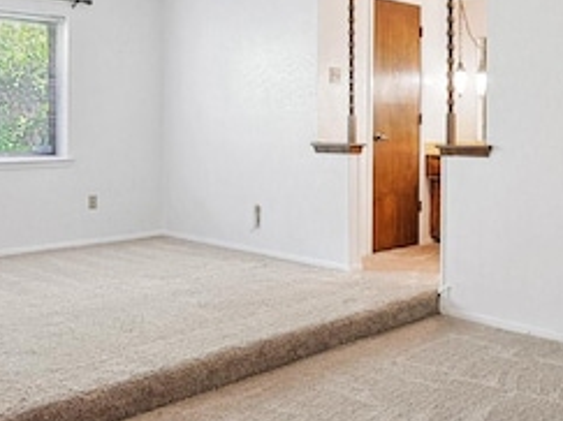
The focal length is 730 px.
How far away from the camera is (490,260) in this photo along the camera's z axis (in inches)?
162

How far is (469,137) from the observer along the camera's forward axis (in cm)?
665

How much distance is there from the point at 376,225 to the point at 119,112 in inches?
95.2

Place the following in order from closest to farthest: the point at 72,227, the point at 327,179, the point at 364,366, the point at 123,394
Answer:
the point at 123,394 < the point at 364,366 < the point at 327,179 < the point at 72,227

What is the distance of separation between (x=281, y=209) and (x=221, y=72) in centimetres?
127

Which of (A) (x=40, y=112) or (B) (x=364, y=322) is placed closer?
(B) (x=364, y=322)

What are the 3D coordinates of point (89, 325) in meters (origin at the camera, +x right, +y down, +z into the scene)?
(-0.96, 0.56, 3.80)

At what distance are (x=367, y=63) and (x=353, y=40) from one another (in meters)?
0.30

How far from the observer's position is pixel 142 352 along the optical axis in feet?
10.9

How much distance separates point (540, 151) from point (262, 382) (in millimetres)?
1873

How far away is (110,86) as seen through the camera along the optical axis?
6213 millimetres

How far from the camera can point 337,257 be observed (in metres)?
5.12

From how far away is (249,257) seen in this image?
551cm

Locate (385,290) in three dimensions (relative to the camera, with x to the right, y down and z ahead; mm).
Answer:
(635, 468, 4425)

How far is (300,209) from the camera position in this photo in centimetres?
536

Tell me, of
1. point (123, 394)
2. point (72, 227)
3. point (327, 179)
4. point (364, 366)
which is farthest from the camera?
point (72, 227)

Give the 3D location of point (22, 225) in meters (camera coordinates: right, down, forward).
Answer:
(-2.02, 0.10, 5.85)

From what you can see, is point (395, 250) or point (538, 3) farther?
point (395, 250)

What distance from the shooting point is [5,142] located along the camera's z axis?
580 cm

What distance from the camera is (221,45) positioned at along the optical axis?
5860 millimetres

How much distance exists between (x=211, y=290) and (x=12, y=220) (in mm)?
2152

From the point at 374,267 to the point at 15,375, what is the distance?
2752 mm

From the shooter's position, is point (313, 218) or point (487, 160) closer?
point (487, 160)
